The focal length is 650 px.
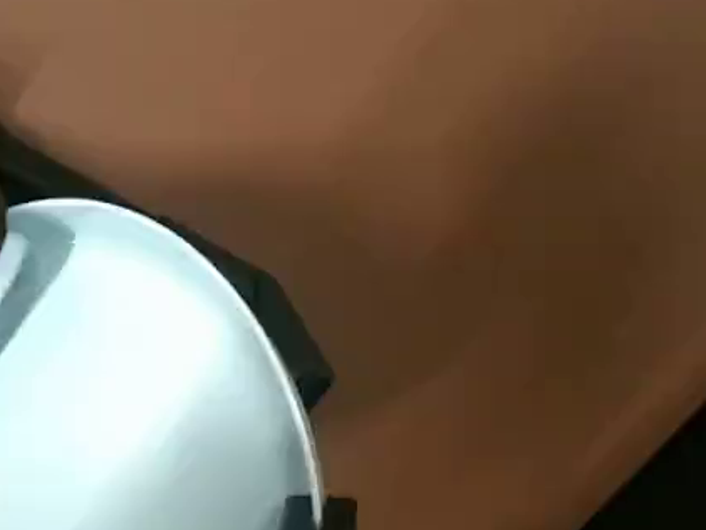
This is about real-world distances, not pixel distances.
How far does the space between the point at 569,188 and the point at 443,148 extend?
0.289 feet

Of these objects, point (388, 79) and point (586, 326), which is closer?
point (388, 79)

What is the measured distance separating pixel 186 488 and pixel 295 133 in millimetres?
154

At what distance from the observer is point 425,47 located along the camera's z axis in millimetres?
277

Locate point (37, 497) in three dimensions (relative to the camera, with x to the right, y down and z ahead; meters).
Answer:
(-0.093, 0.069, 0.188)

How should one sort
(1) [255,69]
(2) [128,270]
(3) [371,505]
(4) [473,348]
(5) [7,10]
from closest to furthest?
(2) [128,270]
(5) [7,10]
(1) [255,69]
(4) [473,348]
(3) [371,505]

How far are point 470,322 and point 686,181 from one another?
15.7 cm

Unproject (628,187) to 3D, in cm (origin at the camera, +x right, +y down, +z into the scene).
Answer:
(15.6, -4.4, 36.8)

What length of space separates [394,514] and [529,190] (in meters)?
0.235

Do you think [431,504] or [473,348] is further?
[431,504]

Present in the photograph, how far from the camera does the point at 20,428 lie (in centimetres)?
19.2

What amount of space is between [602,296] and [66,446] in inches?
12.94

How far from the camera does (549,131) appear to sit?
32.5cm

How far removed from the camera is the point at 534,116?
12.50 inches

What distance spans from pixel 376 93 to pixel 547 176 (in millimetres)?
114

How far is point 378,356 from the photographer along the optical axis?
352mm

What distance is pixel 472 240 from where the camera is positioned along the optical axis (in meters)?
0.340

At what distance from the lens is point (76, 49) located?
224 mm

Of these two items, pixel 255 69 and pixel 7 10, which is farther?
pixel 255 69

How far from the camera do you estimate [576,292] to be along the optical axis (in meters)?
0.395

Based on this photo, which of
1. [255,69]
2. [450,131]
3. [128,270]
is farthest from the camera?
[450,131]

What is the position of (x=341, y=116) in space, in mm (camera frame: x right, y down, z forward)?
(-5, -62, 276)

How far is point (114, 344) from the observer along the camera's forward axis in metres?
0.182
